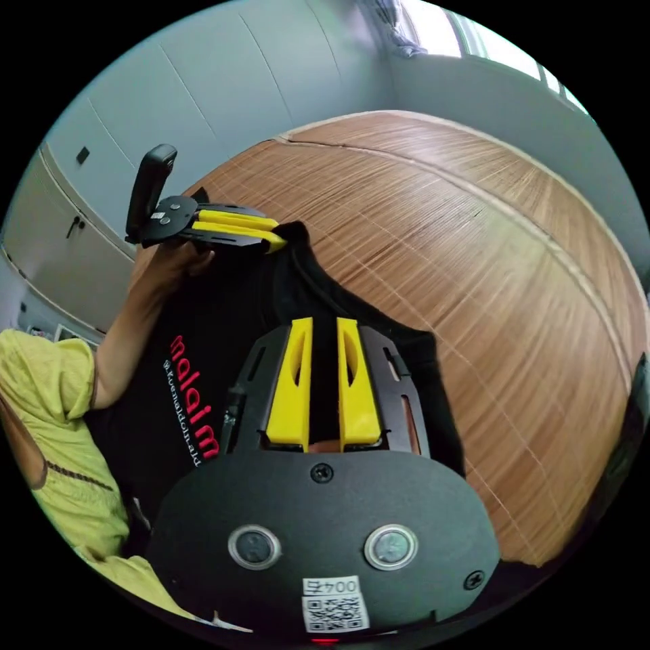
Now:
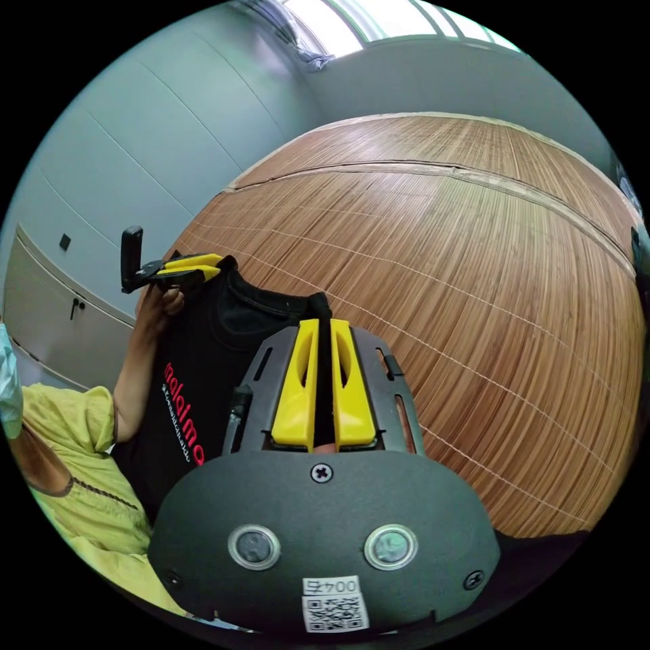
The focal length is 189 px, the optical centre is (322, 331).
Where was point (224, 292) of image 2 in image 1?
[285, 268]
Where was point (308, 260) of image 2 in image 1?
[413, 276]
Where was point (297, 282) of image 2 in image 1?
[399, 300]
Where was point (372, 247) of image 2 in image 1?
[484, 296]
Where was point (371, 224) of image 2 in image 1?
[482, 266]
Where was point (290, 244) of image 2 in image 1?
[385, 241]
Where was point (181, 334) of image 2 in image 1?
[202, 302]
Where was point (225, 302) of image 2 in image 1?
[284, 284]
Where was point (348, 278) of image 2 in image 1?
[460, 324]
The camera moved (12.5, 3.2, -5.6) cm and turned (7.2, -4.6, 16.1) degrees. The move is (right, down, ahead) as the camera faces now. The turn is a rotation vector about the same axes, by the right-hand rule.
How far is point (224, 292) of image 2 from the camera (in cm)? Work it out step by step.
Same point in image 1: (285, 268)
Lens distortion: too large to triangulate
Estimated depth ≈ 30.7 cm
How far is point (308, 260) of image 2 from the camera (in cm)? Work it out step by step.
Same point in image 1: (413, 276)
Lens distortion: too large to triangulate
Estimated depth ≈ 25.9 cm
